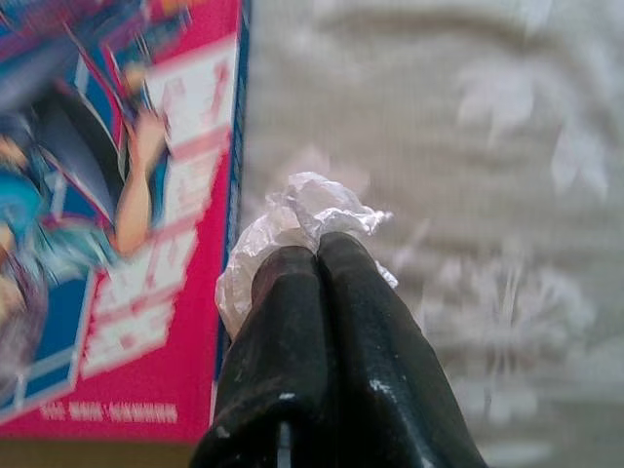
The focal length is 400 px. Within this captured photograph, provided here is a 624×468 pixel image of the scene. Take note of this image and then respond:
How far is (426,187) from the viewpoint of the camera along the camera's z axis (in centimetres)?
13.9

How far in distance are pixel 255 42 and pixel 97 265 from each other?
10.7 cm

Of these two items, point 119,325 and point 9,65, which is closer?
point 119,325

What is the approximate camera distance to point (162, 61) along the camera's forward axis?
0.510 feet

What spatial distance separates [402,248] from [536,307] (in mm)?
47

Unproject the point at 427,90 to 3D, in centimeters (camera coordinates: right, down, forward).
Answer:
(4.6, -5.4, 15.0)

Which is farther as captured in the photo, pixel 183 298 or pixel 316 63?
pixel 316 63

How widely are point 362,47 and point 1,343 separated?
0.17 metres

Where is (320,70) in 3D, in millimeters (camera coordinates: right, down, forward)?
(5, -64, 156)

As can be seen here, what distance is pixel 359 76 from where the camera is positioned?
15.4 centimetres

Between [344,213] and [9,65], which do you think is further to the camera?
[9,65]

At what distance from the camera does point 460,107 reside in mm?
147

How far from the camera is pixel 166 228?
135mm

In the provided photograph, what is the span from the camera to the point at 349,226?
13.5 centimetres

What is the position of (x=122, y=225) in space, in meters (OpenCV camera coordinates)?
(-0.066, -0.002, 0.138)

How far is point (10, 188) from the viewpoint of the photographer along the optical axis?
5.72 inches

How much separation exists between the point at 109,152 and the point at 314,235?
0.09m

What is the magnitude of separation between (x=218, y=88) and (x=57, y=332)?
0.10 m

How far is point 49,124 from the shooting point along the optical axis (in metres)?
0.15

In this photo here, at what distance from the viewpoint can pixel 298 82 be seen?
0.15 metres

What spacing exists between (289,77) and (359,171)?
5.0 cm
